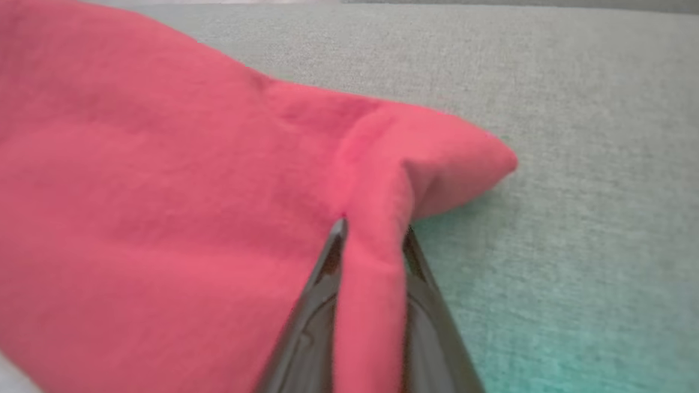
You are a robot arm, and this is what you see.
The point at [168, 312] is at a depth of 8.9 centimetres.
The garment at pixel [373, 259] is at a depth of 7.6 centimetres.
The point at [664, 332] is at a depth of 8.6 centimetres.
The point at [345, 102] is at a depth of 12.6 centimetres.
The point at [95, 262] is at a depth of 9.8 centimetres.
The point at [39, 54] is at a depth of 12.8 centimetres.
